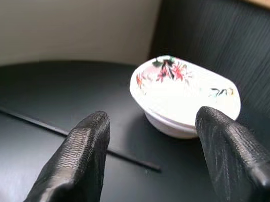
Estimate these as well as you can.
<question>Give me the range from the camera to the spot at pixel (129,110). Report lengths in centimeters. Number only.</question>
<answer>30</answer>
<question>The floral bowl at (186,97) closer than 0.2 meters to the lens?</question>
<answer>Nope</answer>
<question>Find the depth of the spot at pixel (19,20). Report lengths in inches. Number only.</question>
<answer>13</answer>
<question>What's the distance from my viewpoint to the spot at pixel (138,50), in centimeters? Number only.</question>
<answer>54</answer>
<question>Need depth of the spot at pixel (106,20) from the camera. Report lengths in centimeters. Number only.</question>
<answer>42</answer>
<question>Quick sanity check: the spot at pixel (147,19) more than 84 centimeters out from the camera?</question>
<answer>Nope</answer>
